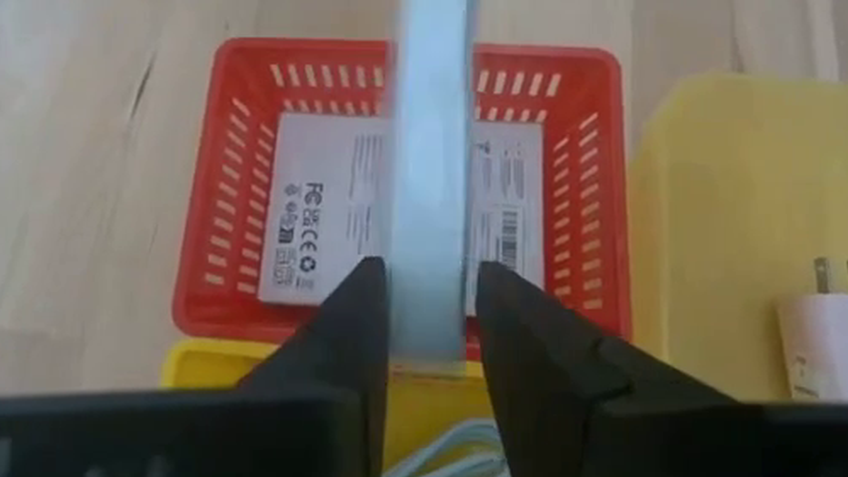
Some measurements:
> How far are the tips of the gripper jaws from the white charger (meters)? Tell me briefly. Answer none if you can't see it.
Something like 0.187 meters.
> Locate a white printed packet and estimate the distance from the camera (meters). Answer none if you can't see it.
435,157, 0.110 meters
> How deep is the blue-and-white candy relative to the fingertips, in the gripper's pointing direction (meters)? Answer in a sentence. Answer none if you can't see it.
none
